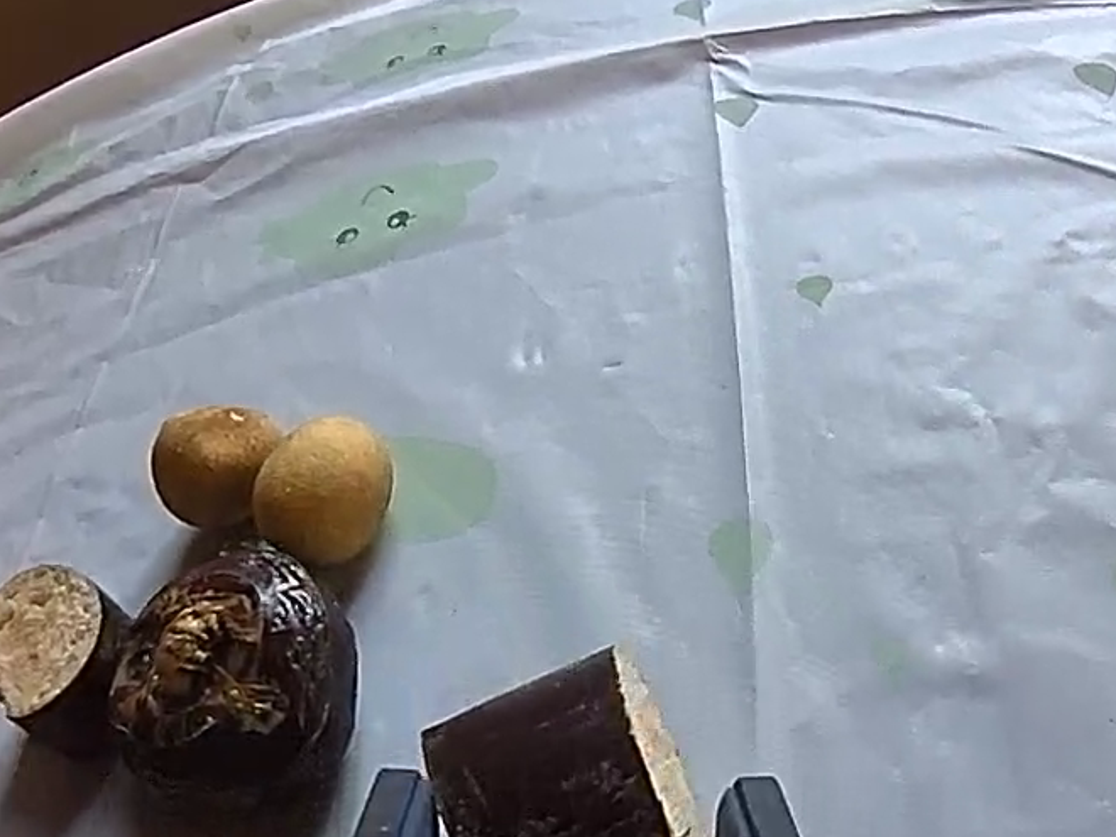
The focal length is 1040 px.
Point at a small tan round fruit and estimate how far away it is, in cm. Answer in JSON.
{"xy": [322, 497], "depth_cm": 17.9}
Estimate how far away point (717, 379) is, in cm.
19.1
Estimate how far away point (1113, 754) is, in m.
0.128
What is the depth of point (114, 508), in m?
0.222
